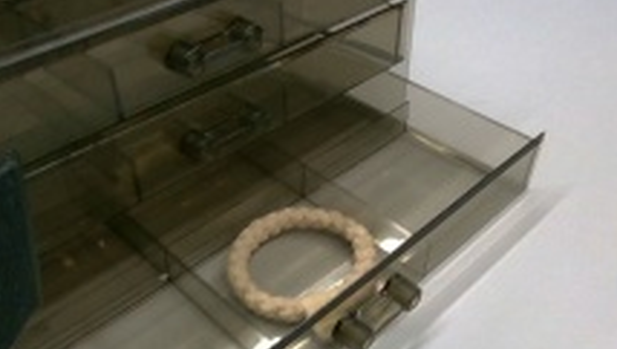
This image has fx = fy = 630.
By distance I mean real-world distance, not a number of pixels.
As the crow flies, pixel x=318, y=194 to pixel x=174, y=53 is 0.103 meters.
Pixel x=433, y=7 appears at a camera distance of 0.454 meters.
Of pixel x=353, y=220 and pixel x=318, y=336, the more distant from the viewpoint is pixel x=353, y=220.
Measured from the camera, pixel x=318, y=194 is 0.278 meters away.
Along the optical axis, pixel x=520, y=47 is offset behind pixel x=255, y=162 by 0.114 meters.
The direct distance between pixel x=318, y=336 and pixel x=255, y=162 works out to 0.113 meters.
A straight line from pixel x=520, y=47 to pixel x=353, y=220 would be 0.215 meters long.
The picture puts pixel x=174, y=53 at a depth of 0.199 meters.
